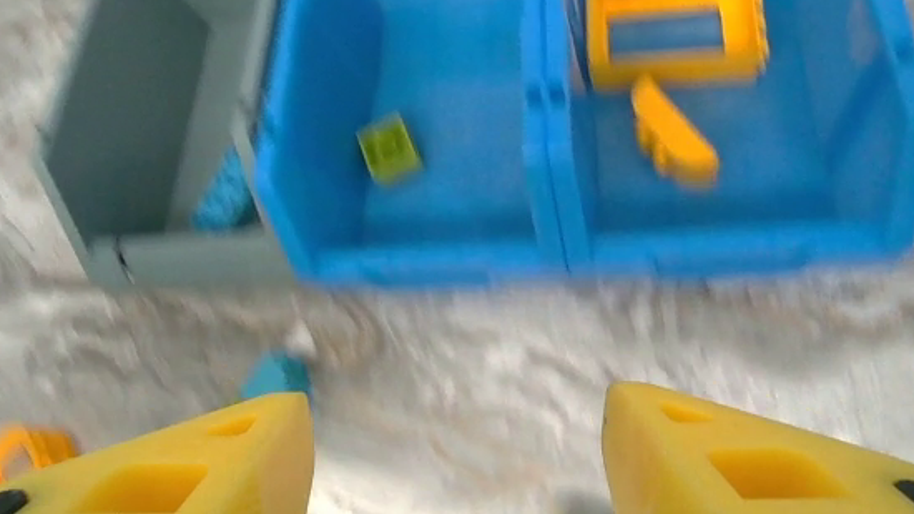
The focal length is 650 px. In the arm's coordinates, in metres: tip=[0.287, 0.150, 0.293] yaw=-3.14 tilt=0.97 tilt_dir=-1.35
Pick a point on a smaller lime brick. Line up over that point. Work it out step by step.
Smaller lime brick: at (389, 153)
Where the gripper would land: (626, 485)
Gap right in the image ≈ -0.119 m
Gap up in the image ≈ 0.195 m
Image right, in the arm's axes = (cos(yaw), sin(yaw)) = (cos(-3.14), sin(-3.14)) = (-1.000, -0.002)
Image up, in the arm's axes = (-sin(yaw), cos(yaw)) = (0.002, -1.000)
Move = gap right × image right + gap up × image up = -0.119 × (-1.000, -0.002) + 0.195 × (0.002, -1.000) = (0.119, -0.195) m
Target = tip + move = (0.287, 0.150) + (0.119, -0.195) = (0.406, -0.045) m
Distance to move = √(0.119² + (-0.195)²) = 0.228 m
Lined up to begin with (within 0.02 m)? 0.228 ≥ 0.02, so no
